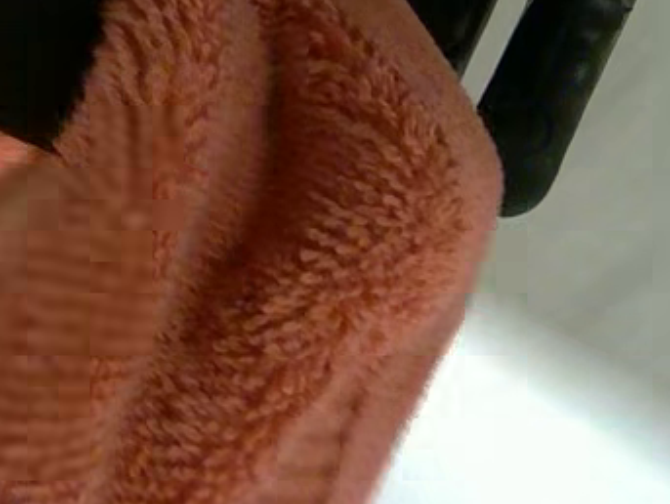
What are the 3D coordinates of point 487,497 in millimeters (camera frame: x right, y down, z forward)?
(71, 115, 380)

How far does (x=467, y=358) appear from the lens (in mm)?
493

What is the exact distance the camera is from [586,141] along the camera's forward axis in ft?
1.929

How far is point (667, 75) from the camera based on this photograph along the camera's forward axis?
550 millimetres

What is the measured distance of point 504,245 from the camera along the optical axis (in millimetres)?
638

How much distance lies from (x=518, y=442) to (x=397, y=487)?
10.1 centimetres

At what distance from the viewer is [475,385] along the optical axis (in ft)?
1.534

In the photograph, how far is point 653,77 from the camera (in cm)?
55.5

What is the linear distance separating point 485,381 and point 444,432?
0.072 m

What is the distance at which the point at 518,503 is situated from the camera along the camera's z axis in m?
0.387

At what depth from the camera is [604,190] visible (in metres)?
0.590

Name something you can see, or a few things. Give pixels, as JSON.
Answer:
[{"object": "towel", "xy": [45, 397]}]

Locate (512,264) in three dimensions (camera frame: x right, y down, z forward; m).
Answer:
(0.142, 0.009, 0.638)
